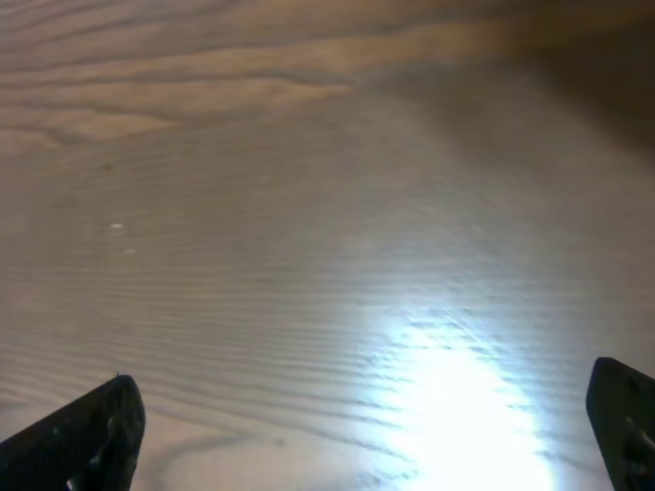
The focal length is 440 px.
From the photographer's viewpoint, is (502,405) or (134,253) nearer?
(502,405)

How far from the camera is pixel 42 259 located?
0.312 metres

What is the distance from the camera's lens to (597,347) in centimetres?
17.0

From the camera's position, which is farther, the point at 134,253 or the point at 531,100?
the point at 134,253

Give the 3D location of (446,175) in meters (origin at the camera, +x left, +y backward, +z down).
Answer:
(-0.051, -0.186, -0.030)

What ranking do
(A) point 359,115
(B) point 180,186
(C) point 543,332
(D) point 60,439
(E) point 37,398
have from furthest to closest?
(E) point 37,398, (B) point 180,186, (A) point 359,115, (C) point 543,332, (D) point 60,439

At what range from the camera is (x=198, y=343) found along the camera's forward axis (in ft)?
0.859

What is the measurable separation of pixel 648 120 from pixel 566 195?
0.122 ft

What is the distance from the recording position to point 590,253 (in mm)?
166

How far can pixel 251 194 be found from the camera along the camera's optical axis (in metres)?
0.230

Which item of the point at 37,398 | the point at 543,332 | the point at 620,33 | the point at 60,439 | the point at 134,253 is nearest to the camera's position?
the point at 60,439

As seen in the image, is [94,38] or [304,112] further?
[94,38]

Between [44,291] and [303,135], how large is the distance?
0.747ft

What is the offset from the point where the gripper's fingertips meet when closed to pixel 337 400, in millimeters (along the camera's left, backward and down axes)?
(0, -131, 45)

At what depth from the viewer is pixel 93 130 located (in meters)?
0.272

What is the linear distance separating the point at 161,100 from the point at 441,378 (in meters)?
0.205

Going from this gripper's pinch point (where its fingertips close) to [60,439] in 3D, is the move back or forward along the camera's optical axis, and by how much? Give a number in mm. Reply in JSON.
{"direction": "back", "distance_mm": 21}

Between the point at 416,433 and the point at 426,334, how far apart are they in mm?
50

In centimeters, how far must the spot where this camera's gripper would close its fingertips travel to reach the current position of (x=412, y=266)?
11.1

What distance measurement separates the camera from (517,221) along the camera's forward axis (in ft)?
0.577

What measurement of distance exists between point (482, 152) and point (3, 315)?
0.358 meters

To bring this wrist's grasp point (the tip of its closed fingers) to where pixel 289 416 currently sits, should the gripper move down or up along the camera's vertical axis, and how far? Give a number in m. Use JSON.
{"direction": "down", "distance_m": 0.058}

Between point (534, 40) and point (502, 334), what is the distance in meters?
0.119

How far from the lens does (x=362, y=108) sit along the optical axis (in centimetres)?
19.7

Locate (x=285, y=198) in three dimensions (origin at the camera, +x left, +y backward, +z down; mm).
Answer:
(20, -221, -23)

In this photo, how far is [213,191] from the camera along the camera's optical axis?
24.0 centimetres

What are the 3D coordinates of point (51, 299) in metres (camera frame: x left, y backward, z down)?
(0.190, -0.315, 0.037)
